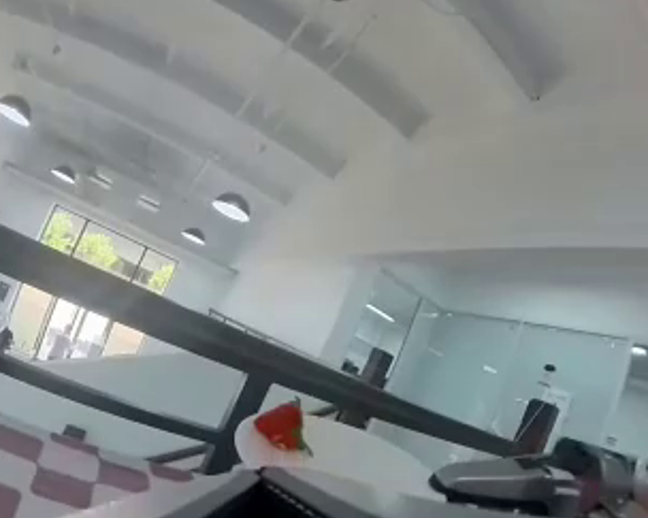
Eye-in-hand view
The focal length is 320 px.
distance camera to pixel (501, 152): 9.3 feet
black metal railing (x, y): (94, 286)
